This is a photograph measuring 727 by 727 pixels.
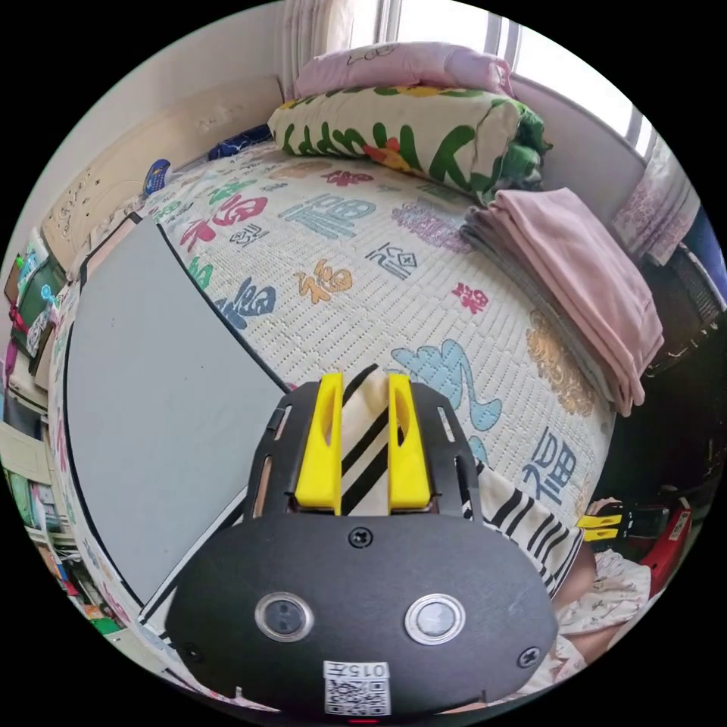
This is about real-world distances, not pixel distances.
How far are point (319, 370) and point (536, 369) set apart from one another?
287 millimetres

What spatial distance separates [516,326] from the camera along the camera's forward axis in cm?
26.4

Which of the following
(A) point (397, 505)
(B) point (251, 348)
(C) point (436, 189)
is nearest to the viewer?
(A) point (397, 505)

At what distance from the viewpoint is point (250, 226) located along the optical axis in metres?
0.329

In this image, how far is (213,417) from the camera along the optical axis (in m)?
0.189

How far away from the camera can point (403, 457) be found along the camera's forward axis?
0.074 meters

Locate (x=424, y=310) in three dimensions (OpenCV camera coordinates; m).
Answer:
(0.075, -0.079, 0.265)

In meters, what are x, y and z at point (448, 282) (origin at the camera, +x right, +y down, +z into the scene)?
(0.121, -0.130, 0.286)

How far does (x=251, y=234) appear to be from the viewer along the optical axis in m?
0.317

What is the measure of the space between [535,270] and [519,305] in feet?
0.225

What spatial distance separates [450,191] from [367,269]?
1.496 feet

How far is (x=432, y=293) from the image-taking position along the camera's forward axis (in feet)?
0.907

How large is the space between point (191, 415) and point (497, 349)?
0.380 m

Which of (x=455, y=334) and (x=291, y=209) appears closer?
(x=455, y=334)

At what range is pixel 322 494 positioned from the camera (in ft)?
0.203

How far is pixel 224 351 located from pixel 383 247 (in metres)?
0.278

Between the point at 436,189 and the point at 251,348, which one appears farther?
the point at 436,189

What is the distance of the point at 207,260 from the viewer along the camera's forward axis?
28.8 cm

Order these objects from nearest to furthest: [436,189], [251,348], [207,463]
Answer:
[207,463]
[251,348]
[436,189]

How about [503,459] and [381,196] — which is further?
[381,196]

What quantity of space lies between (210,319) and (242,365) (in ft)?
0.317

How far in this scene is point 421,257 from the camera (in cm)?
30.5

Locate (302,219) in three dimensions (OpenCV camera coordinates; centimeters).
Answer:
(-12.3, -28.9, 33.8)
